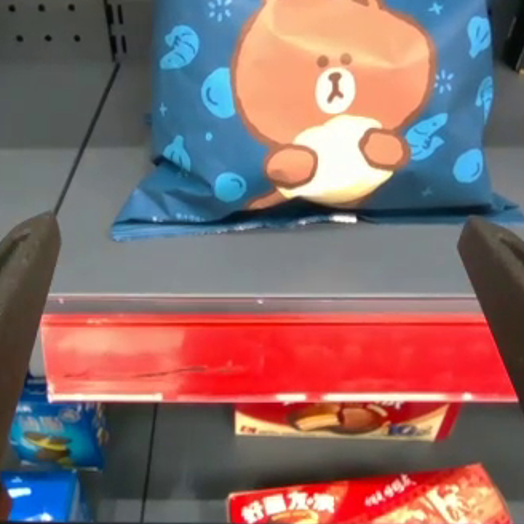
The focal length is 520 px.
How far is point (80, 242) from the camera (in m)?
0.260
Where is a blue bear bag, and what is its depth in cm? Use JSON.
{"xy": [326, 66], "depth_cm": 22.1}
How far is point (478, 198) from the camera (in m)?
0.257
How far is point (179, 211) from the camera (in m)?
0.256
